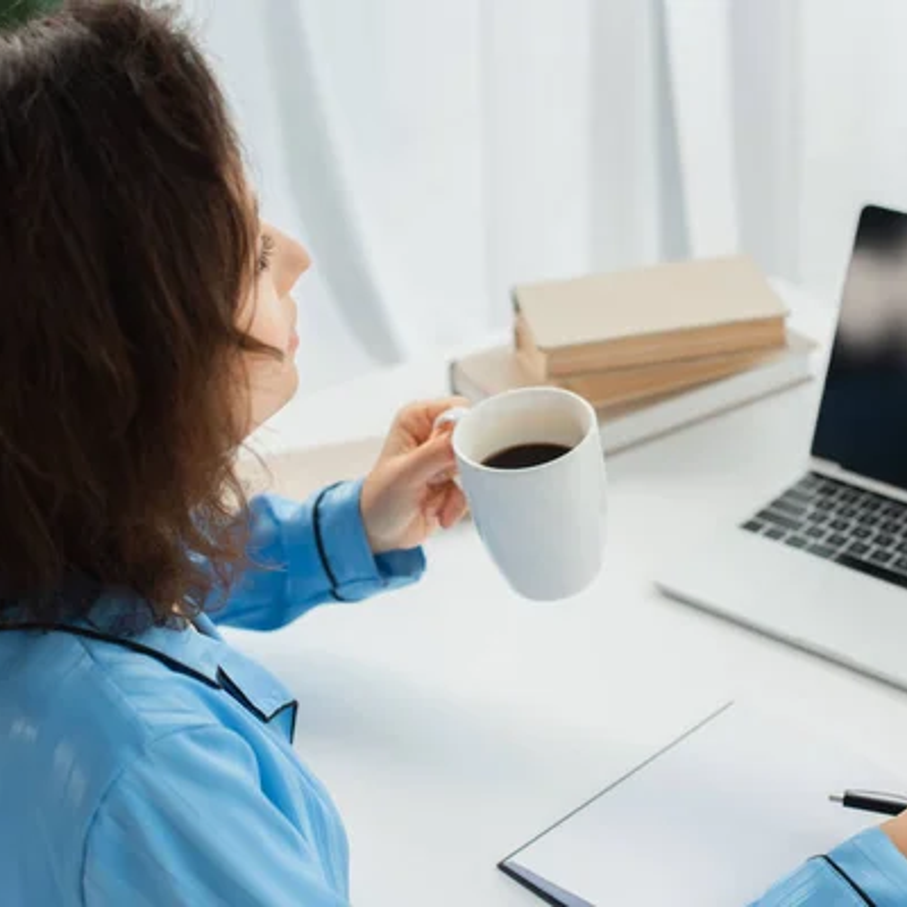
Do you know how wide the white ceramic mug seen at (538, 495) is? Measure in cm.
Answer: Around 8 cm.
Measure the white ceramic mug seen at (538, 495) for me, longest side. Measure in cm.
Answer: Around 13 cm.
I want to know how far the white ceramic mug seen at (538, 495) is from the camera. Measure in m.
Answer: Around 1.38 m.
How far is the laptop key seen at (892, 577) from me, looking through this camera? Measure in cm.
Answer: Around 155 cm.
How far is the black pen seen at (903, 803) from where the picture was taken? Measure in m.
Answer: Around 1.35 m.
